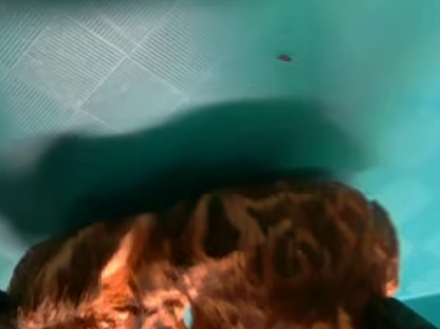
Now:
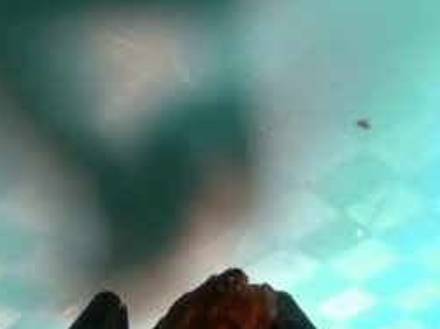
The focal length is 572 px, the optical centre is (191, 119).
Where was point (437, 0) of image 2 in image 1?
out of view
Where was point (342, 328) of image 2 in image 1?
hidden
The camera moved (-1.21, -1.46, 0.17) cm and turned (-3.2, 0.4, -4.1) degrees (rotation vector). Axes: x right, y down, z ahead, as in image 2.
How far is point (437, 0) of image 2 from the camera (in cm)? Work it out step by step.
Match in image 1: out of view, so can't triangulate
Depth ~ 7.5 cm
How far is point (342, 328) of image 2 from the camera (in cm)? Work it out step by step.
Match in image 1: hidden, so can't triangulate
Depth ~ 13.8 cm
